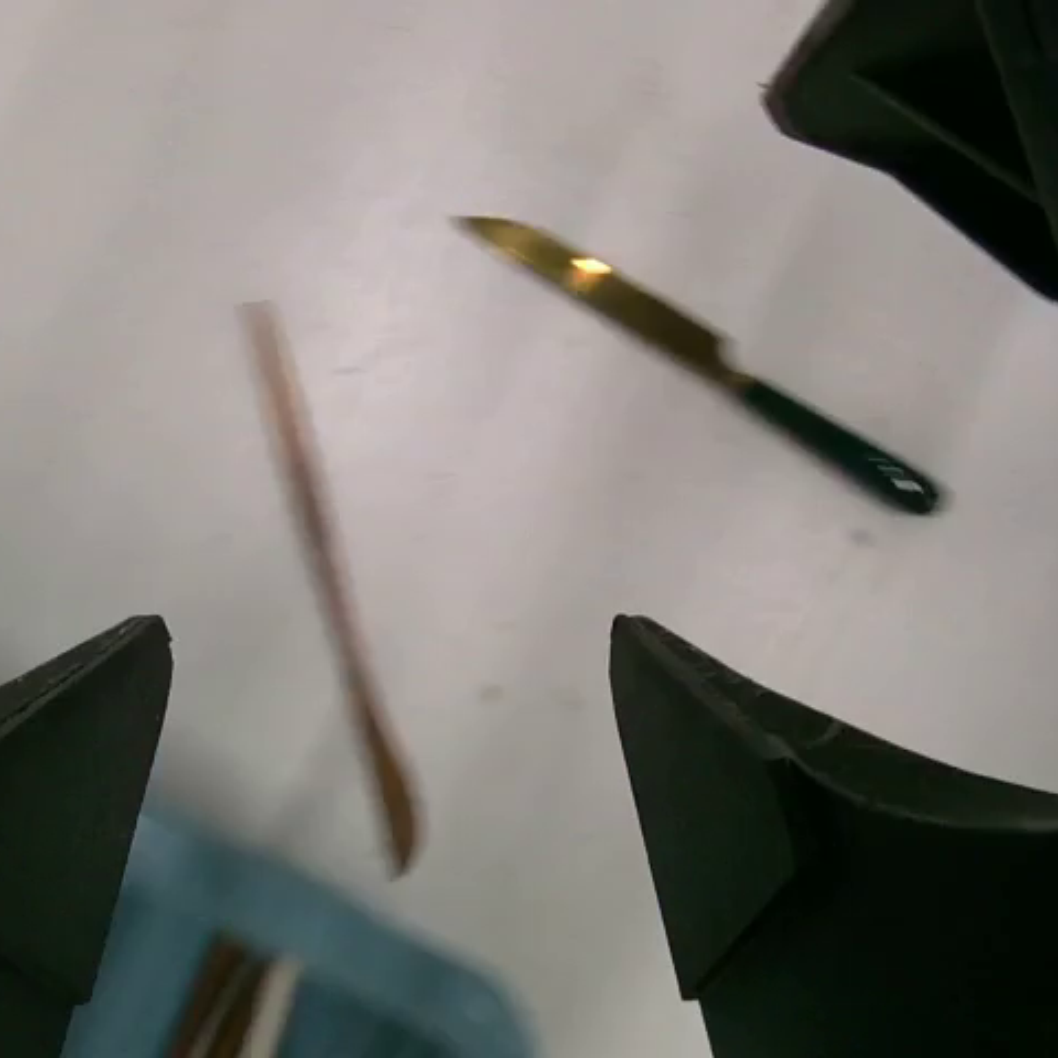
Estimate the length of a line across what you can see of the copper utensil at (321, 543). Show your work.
Actual span: about 20.8 cm
Edge pixels: (254, 303), (411, 863)
Span in pixels = sqrt((411 - 254)^2 + (863 - 303)^2) = 582 px
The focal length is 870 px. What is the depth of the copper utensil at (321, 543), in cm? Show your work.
Distance = focal length * actual span / span in pixels = 870 * 20.8 / 582 = 31.1 cm
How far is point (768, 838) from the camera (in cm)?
8.2
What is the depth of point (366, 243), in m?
0.30
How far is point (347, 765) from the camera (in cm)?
30.8
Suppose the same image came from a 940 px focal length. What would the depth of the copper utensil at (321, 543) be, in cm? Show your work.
Distance = focal length * actual span / span in pixels = 940 * 20.8 / 582 = 33.6 cm
